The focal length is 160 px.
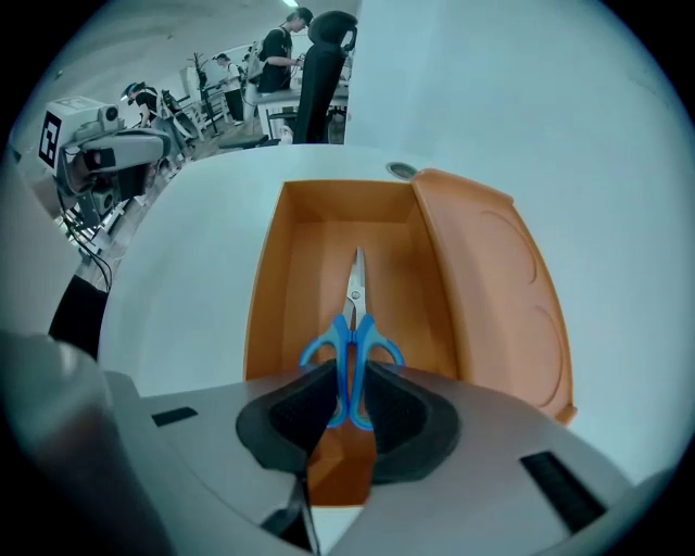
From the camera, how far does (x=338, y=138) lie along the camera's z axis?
0.82 metres

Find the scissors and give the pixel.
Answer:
(355, 325)

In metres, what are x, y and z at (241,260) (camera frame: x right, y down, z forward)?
(-0.125, -0.024, 0.170)

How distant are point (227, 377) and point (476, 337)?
0.669ft

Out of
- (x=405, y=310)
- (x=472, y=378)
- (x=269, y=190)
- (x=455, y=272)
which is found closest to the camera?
(x=472, y=378)

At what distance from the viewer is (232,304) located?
14.8cm

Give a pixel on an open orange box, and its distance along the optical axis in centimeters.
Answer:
(272,316), 11.9 centimeters

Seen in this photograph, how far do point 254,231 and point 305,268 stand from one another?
9.5 centimetres

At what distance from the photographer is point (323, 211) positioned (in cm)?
17.2

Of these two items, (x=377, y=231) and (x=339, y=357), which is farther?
(x=377, y=231)

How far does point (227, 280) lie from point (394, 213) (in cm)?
20.4

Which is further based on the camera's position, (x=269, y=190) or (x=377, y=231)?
(x=269, y=190)

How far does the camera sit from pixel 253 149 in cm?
28.5

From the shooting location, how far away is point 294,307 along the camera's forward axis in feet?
0.48

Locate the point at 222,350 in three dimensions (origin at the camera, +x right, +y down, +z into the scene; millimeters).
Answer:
(-124, 68, 129)

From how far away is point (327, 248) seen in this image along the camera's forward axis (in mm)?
174

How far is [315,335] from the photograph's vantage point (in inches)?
5.45

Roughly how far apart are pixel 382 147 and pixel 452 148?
406mm

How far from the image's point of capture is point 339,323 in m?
0.12
